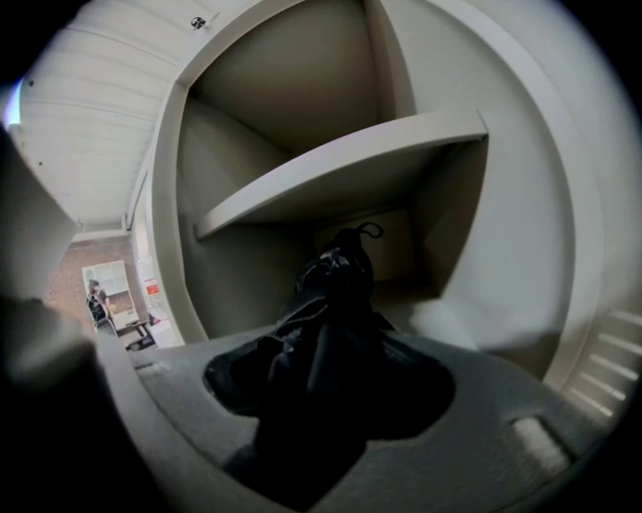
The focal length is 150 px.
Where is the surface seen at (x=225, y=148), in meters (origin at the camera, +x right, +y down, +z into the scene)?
(-0.168, -0.182, 0.203)

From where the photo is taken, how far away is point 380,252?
1.397 ft

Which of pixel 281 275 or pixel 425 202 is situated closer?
pixel 425 202

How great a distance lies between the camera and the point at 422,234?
11.18 inches

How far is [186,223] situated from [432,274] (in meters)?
0.410

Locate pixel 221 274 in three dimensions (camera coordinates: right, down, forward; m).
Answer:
(-0.132, 0.026, 0.175)

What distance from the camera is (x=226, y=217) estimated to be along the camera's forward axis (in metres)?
0.129

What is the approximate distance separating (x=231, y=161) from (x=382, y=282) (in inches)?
18.11

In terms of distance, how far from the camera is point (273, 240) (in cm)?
29.4

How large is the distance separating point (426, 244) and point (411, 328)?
6.72 inches

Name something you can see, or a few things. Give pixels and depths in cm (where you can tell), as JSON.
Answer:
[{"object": "shelf", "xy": [341, 165], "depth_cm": 9.1}, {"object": "black umbrella", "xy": [337, 286]}]

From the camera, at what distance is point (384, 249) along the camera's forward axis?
1.380 ft

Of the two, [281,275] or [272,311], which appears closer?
[272,311]

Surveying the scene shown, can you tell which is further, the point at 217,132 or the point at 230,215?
the point at 217,132

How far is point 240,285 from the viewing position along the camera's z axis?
7.88 inches

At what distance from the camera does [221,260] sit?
7.07 inches

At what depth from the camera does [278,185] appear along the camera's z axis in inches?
4.20

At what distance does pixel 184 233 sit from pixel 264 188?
4.73 inches
